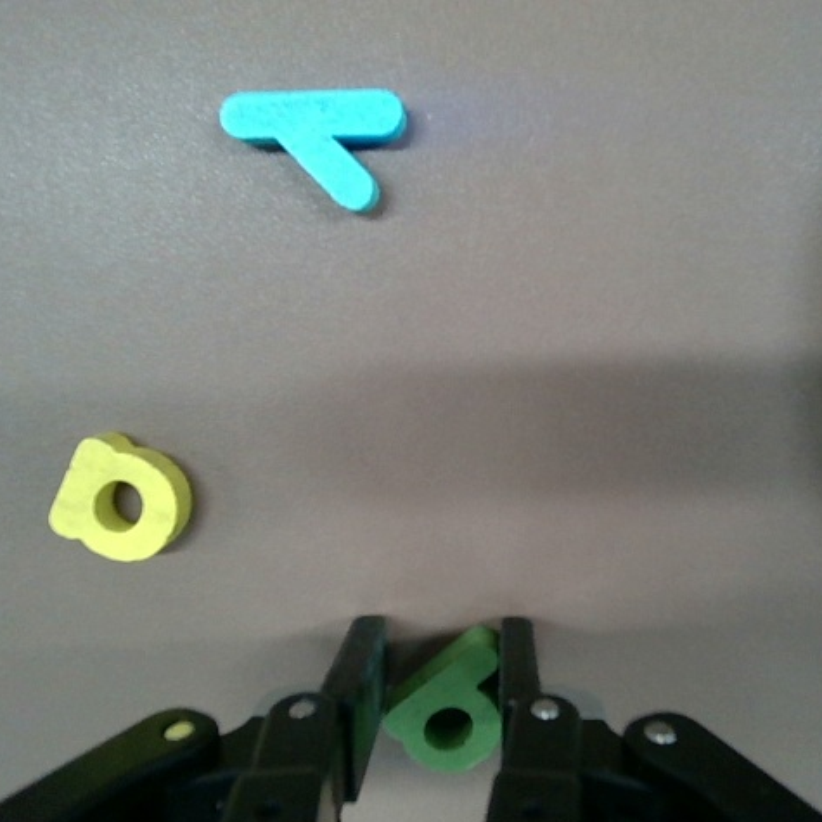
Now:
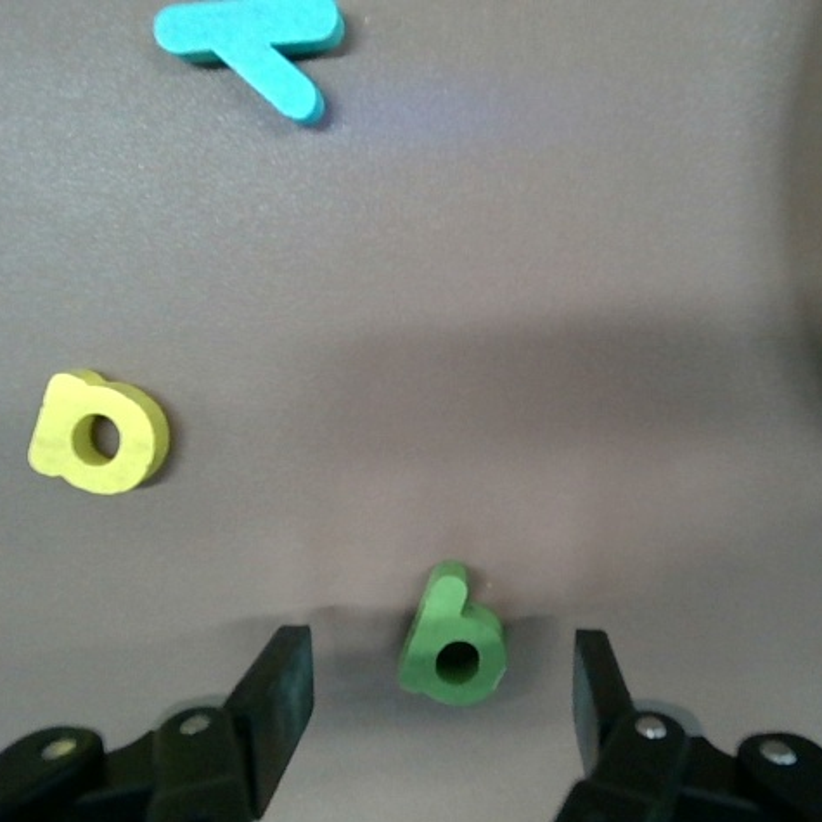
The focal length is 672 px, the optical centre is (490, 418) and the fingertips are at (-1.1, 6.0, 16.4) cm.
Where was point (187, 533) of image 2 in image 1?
[199, 603]
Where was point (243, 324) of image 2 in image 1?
[276, 399]
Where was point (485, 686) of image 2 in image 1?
[475, 754]
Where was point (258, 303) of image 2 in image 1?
[294, 381]
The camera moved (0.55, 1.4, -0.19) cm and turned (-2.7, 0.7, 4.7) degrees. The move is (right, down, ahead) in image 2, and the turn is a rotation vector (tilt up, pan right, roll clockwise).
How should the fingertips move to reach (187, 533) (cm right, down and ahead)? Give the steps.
Match in image 1: (199, 603)
Lens distortion: small
Without the rotation = (199, 603) rotated by (2.7, -0.7, -4.7) degrees = (208, 593)
Parallax in y = 593 − 533 = 60 px
Pixels from centre = 593 − 418 = 175 px
Depth = (focal length × move down − pixels from centre × move ahead) / parallax = (672 × 1.4 − 175 × (-0.19)) / 60 = (940.8 − (-33.25)) / 60 = 974.05 / 60 = 16.2 cm
Right of the camera = (x − centre x) × depth / focal length = (187 − 490) × 16.2 / 672 = -7.3 cm
Down from the camera = (y − centre y) × depth / focal length = (533 − 418) × 16.2 / 672 = 2.8 cm
From the fingertips = (right, down, depth) − fingertips = (-7.3, 2.8, 16.2) − (-1.1, 6.0, 16.4) = (-6.2, -3.2, -0.2) cm
Between the fingers? no
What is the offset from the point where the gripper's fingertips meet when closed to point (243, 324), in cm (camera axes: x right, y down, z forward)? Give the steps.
Match in image 1: (276, 399)
Lens distortion: small
Without the rotation = (276, 399) rotated by (2.7, -0.7, -4.7) degrees = (264, 385)
Parallax in y = 385 − 324 = 61 px
Pixels from centre = 385 − 418 = -33 px
Depth = (focal length × move down − pixels from centre × move ahead) / parallax = (672 × 1.4 − (-33) × (-0.19)) / 61 = (940.8 − 6.27) / 61 = 934.53 / 61 = 15.3 cm
Right of the camera = (x − centre x) × depth / focal length = (243 − 490) × 15.3 / 672 = -5.6 cm
Down from the camera = (y − centre y) × depth / focal length = (324 − 418) × 15.3 / 672 = -2.1 cm
From the fingertips = (right, down, depth) − fingertips = (-5.6, -2.1, 15.3) − (-1.1, 6.0, 16.4) = (-4.5, -8.1, -1.1) cm
Between the fingers? no
